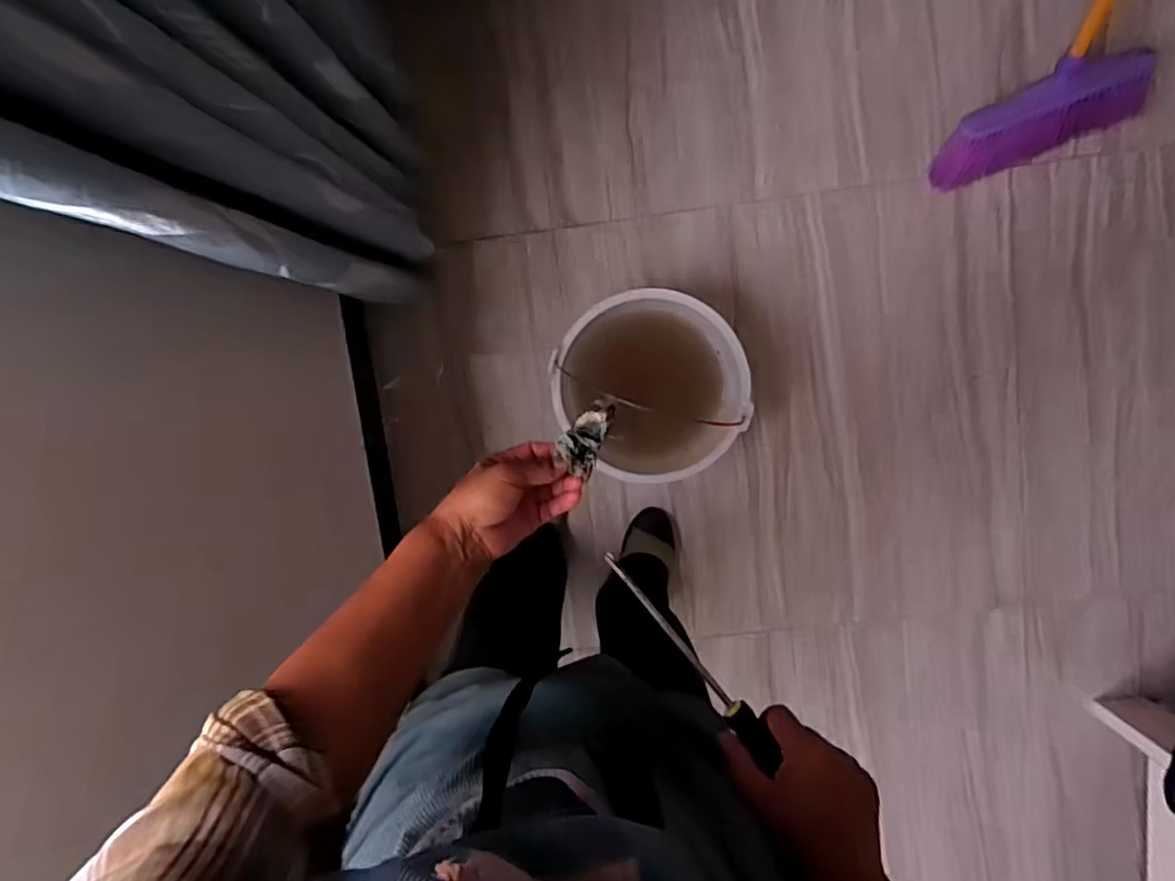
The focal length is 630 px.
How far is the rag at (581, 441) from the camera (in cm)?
54.7
